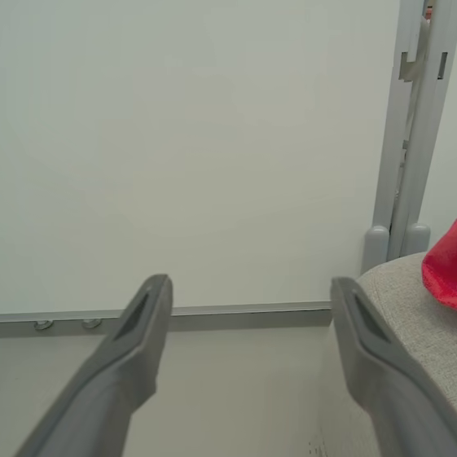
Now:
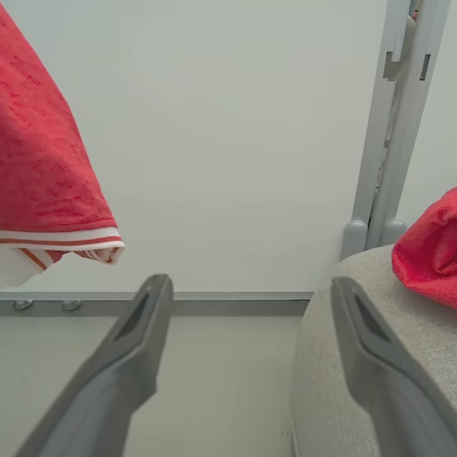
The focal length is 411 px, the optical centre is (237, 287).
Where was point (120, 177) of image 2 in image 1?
[135, 195]
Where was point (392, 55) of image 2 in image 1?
[407, 56]
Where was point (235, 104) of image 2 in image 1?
[247, 115]
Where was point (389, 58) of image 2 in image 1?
[405, 58]
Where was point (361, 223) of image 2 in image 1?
[382, 229]
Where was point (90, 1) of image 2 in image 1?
[97, 20]
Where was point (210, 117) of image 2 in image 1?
[222, 130]
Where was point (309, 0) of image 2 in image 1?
[319, 5]
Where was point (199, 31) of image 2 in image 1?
[208, 44]
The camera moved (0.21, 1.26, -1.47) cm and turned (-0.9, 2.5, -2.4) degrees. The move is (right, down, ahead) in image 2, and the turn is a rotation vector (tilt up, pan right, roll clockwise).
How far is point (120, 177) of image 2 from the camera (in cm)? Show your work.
Match in image 1: (135, 195)
Lens distortion: small
Corrected for the turn = (135, 195) rotated by (0.9, -2.5, 2.4) degrees = (119, 182)
Disparity in y = 182 - 177 = 5 px, too small to triangulate
Depth ~ 70.4 cm
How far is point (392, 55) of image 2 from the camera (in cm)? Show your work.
Match in image 1: (407, 56)
Lens distortion: small
Corrected for the turn = (407, 56) rotated by (0.9, -2.5, 2.4) degrees = (397, 58)
Disparity in x = 397 - 392 = 5 px, too small to triangulate
Depth ~ 60.9 cm
